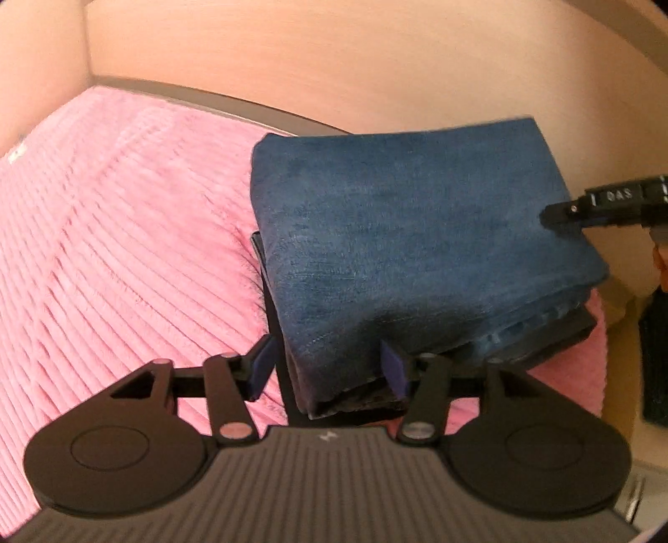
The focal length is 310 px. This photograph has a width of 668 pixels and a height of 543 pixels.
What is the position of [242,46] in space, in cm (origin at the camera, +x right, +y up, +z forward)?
(-13.5, 34.9, 39.1)

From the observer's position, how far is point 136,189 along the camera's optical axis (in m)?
0.405

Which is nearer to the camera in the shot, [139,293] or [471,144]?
[471,144]

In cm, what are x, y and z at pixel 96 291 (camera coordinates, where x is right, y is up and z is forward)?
(-28.5, -2.8, 30.9)

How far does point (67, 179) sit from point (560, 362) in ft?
2.724

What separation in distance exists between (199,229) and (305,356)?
26.1 cm

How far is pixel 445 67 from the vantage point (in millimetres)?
300

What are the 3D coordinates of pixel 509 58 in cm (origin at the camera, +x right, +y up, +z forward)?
(20.6, 23.8, 25.3)

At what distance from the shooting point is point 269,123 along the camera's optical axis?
451mm

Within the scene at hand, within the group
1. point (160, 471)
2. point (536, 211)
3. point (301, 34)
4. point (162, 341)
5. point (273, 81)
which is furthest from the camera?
point (273, 81)

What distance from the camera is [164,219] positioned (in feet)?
1.219

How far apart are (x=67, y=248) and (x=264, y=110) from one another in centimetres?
37.5

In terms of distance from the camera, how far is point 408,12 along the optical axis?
27.1cm

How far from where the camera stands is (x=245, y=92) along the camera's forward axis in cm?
45.0

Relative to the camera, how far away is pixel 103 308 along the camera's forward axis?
11.71 inches

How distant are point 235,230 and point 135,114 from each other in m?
0.474

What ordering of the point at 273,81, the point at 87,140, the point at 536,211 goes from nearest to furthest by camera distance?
the point at 536,211
the point at 273,81
the point at 87,140

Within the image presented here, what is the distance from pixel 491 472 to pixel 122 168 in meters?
0.584

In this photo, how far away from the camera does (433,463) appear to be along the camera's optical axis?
2.03 inches

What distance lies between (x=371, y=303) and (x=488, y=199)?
14.9 centimetres

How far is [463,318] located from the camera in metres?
0.186

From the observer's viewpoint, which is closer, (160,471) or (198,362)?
(160,471)

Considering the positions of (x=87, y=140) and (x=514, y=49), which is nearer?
(x=514, y=49)
